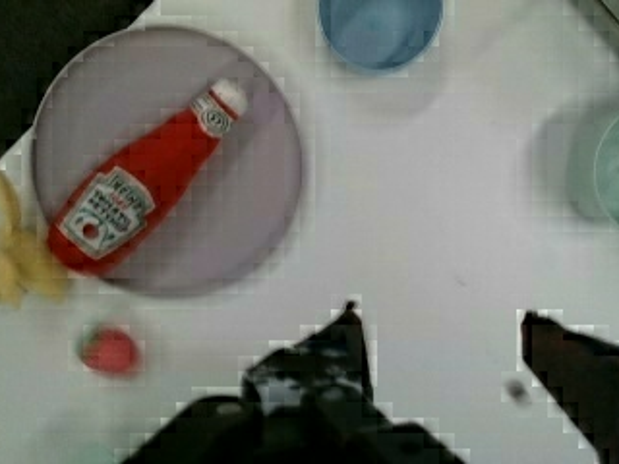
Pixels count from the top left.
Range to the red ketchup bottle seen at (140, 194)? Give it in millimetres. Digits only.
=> 514
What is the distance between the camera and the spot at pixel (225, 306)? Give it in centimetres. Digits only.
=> 57.5
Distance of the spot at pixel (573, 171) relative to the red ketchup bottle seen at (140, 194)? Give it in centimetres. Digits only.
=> 40.1
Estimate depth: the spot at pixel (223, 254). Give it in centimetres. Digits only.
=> 57.1
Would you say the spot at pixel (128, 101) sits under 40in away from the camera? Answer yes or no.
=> Yes.
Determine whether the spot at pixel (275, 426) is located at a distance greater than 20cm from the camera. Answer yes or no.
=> No.
